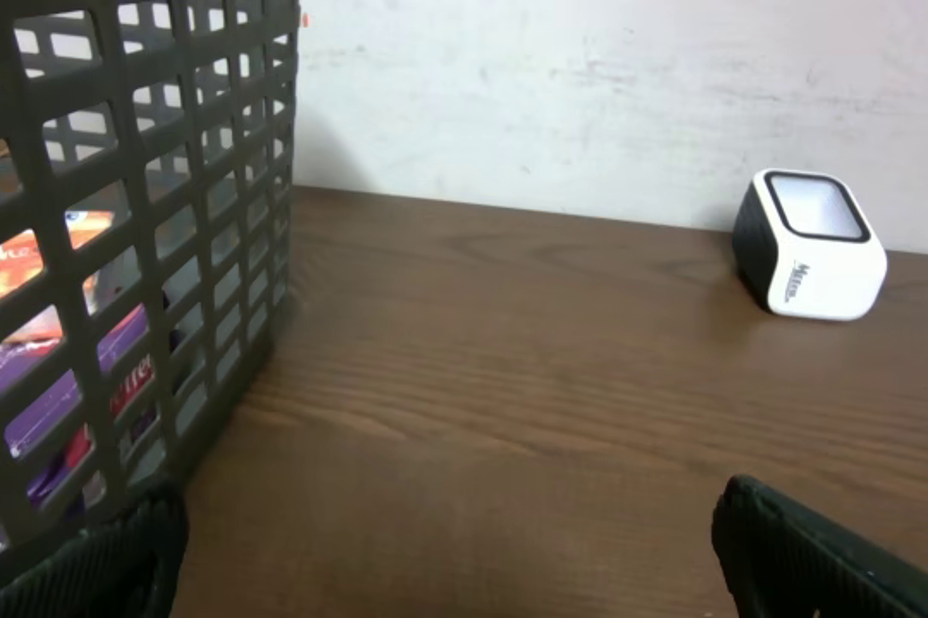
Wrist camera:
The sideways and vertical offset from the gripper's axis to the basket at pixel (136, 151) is ten centimetres to the left and four centimetres up.
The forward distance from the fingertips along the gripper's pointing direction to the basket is eleven centimetres.
